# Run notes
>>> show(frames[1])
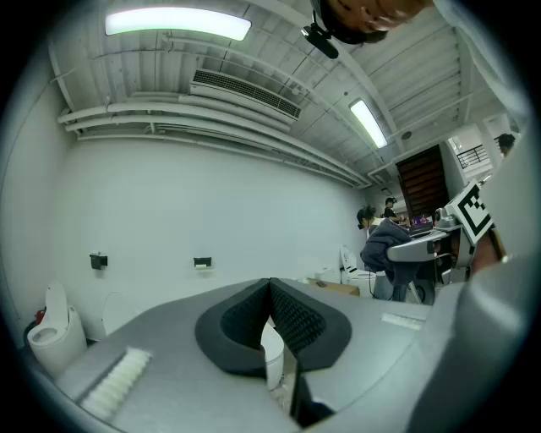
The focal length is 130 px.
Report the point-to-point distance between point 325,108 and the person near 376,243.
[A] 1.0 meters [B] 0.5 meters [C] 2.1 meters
C
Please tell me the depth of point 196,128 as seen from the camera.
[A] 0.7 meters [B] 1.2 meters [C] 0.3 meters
B
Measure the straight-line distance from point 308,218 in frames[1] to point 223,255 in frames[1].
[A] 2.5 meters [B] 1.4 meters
B
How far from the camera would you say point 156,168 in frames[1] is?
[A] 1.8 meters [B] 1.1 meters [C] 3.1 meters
B
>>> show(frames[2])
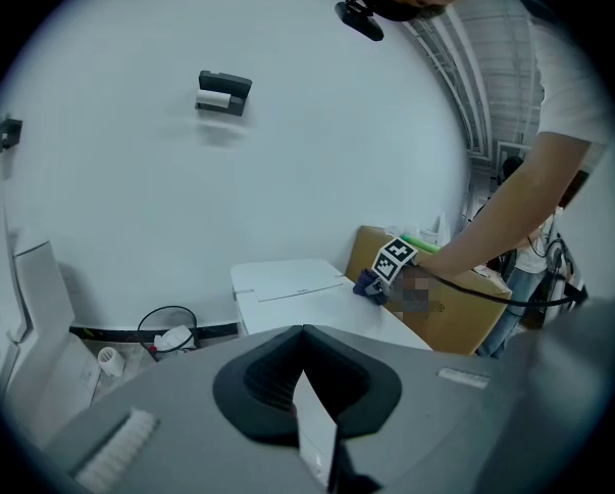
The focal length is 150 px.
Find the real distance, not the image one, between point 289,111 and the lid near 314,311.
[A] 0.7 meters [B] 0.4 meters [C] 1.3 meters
A
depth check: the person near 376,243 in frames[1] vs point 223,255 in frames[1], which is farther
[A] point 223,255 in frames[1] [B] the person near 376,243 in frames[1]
A
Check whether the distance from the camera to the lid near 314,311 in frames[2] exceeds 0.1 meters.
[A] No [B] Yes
B
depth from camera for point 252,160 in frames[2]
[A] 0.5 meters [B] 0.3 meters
A
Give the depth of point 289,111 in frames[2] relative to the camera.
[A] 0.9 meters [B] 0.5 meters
B
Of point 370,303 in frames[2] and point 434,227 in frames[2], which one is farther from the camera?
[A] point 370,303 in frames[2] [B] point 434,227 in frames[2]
B
